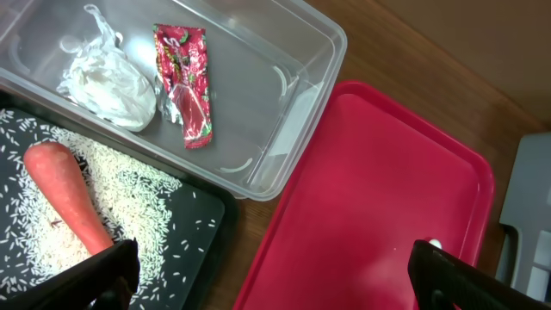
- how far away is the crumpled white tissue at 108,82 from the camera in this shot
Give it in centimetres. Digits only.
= 26.0
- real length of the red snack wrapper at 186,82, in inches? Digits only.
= 5.4
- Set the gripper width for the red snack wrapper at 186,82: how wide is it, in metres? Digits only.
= 0.049
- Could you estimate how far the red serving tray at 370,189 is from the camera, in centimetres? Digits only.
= 37.3
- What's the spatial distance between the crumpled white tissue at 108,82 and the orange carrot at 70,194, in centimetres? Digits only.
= 10.9
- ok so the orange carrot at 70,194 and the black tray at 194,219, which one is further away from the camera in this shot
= black tray
